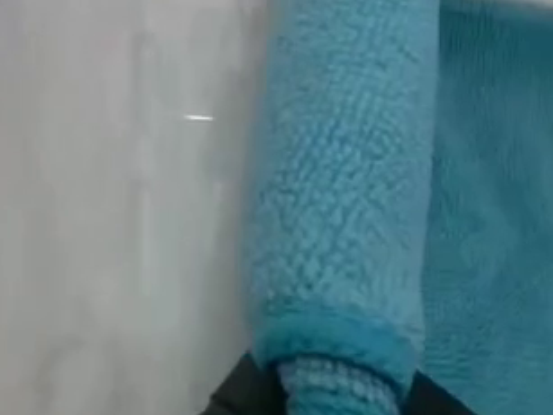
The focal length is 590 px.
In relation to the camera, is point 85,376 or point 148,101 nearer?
point 85,376

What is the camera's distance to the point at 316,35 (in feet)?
0.330

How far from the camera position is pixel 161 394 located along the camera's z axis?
11.6cm

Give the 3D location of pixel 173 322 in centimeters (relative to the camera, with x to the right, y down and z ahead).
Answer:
(-2.2, 2.5, 12.4)

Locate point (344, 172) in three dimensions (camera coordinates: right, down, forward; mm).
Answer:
(10, -5, 86)

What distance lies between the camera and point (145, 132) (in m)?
0.148

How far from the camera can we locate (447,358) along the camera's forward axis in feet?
0.445

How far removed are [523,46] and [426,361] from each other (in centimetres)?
11.3

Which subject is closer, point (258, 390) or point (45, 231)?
point (258, 390)

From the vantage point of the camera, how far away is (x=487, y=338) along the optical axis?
0.140 meters

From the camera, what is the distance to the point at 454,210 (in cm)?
15.6

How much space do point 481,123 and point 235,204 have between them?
79 millimetres

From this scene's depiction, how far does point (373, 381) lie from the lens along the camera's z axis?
0.076 meters

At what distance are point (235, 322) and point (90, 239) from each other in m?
0.037

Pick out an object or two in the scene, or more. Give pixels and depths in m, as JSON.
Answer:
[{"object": "rolled ridge", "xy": [334, 394], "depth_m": 0.069}, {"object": "thick ridge", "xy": [348, 156], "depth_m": 0.088}]

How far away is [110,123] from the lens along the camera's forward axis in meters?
0.147

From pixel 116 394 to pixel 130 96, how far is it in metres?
0.077

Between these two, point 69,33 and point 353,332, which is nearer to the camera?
point 353,332
